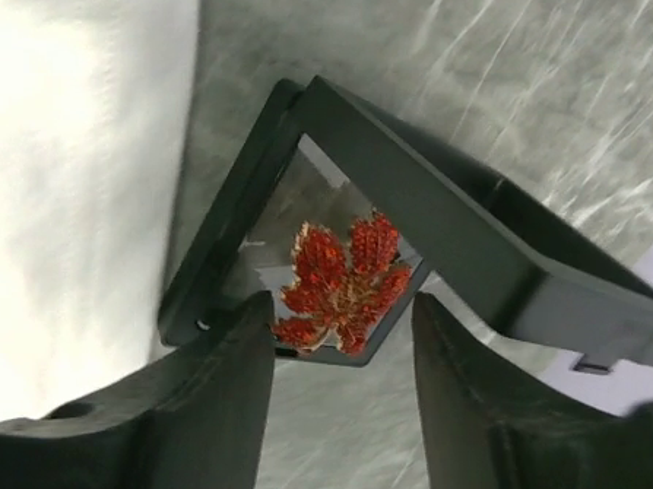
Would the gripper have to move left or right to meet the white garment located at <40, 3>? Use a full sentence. The white garment located at <40, 3> lies to the gripper's left.
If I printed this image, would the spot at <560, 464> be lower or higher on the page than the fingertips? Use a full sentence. The spot at <560, 464> is lower in the image.
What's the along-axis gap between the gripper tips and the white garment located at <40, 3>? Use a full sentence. Only counting the approach direction, the white garment located at <40, 3> is forward of the fingertip plane by 0.7 cm.
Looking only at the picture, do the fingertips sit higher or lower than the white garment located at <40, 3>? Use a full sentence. In the picture, the fingertips appear lower than the white garment located at <40, 3>.
